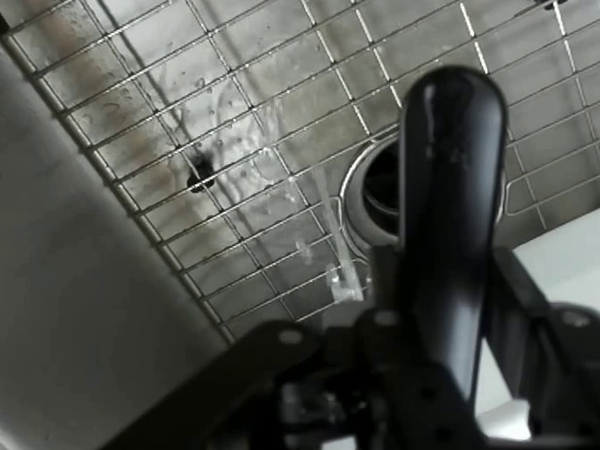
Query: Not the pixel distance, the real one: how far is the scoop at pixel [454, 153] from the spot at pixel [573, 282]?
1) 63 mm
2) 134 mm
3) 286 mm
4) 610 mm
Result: 3
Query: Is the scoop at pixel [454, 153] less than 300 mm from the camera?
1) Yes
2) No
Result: 1
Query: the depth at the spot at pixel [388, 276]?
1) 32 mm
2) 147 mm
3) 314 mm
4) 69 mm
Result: 2
